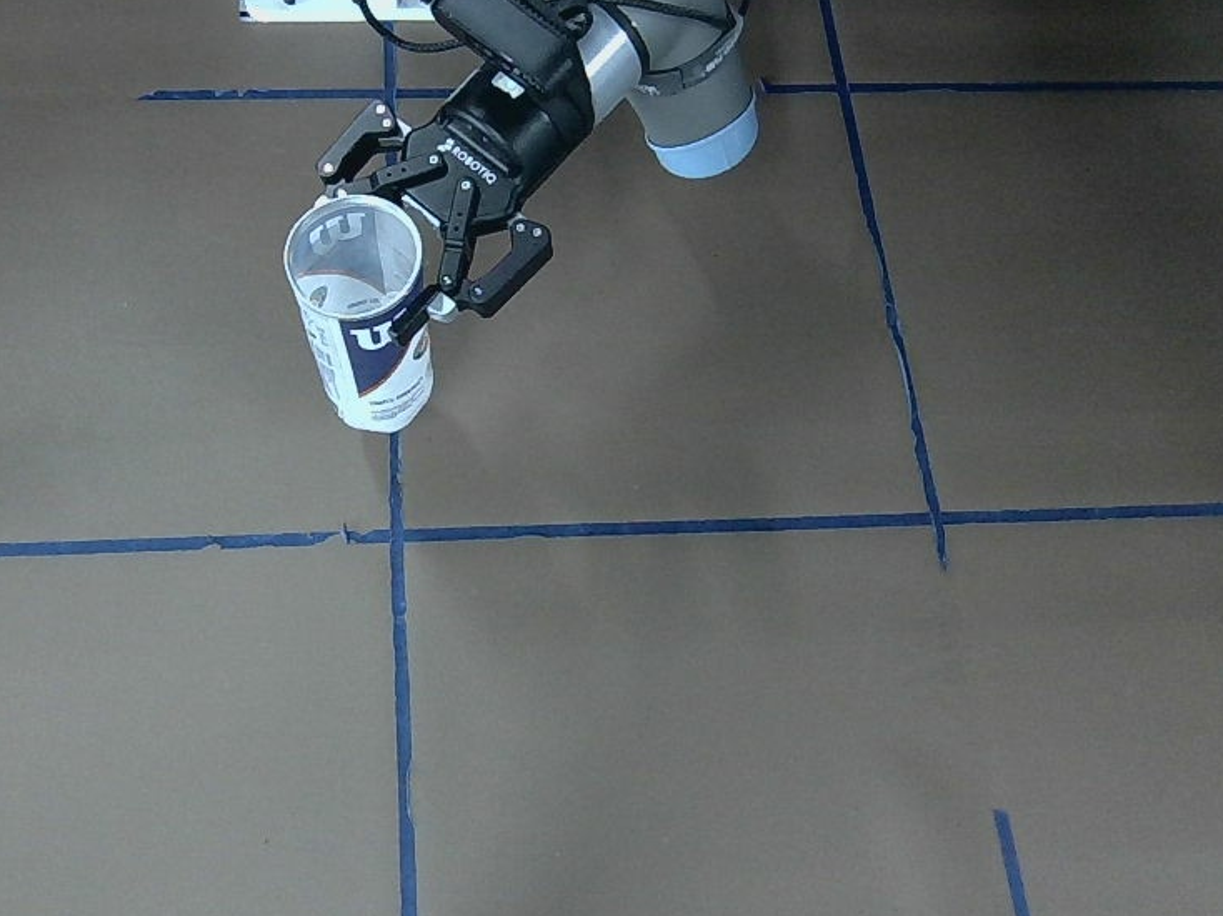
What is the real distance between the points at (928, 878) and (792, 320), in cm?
41.6
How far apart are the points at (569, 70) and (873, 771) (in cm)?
50.6
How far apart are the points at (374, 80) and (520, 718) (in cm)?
55.6
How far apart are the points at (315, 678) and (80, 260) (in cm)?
38.7
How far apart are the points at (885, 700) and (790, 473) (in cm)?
17.4
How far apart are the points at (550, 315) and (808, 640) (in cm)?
31.3
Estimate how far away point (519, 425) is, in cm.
87.7
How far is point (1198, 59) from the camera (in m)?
1.061
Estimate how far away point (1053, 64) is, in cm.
104.6
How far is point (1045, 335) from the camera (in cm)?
92.5
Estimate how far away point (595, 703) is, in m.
0.790
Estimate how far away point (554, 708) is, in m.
0.790
